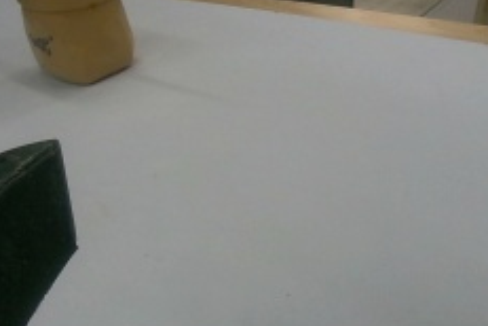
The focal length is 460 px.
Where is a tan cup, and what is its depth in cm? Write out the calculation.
Pixel: (74, 13)
Edges: (29, 34), (122, 6)
Apparent size = sqrt((122 - 29)^2 + (34 - 6)^2) = 97 px
True size ≈ 7.2 cm
Distance = focal length * true size / apparent size = 460 * 7.2 / 97 = 34.1 cm
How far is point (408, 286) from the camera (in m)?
0.183
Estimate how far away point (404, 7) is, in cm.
260.9
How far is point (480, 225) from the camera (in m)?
0.206
